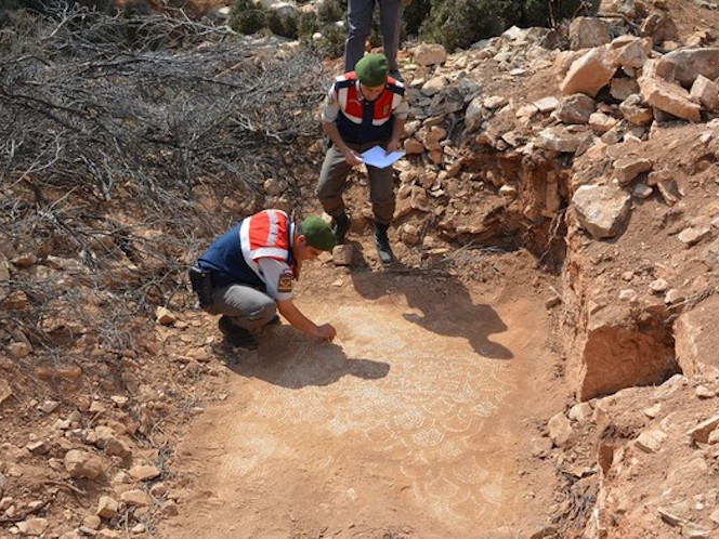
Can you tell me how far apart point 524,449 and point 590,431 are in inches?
13.5

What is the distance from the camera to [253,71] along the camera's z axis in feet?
22.5

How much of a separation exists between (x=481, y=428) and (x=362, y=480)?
28.3 inches

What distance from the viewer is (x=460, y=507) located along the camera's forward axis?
12.5 ft

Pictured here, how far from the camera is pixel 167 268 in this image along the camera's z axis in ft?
17.3

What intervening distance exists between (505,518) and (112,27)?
200 inches

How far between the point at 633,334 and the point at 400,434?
127 cm

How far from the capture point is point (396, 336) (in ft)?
16.3

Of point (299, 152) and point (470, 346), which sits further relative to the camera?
point (299, 152)

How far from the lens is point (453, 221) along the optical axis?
18.7 feet

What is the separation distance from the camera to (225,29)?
21.0ft

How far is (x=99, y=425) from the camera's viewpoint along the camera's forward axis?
4.01 metres

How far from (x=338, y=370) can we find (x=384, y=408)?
16.8 inches

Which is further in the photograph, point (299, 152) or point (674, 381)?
point (299, 152)

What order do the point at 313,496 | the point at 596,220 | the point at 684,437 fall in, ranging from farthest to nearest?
1. the point at 596,220
2. the point at 313,496
3. the point at 684,437

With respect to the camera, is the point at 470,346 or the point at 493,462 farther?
the point at 470,346

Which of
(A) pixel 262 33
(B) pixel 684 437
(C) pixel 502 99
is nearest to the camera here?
(B) pixel 684 437

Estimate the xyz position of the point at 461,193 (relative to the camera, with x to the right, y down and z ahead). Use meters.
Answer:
(0.71, -0.53, 5.75)

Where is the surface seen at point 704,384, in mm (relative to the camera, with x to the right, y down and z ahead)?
(1316, 440, 3141)

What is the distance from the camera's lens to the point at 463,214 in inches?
225

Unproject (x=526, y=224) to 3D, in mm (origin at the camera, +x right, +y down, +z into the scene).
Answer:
(1114, -299, 5485)

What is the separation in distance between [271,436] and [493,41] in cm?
389

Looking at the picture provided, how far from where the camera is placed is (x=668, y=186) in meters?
4.48
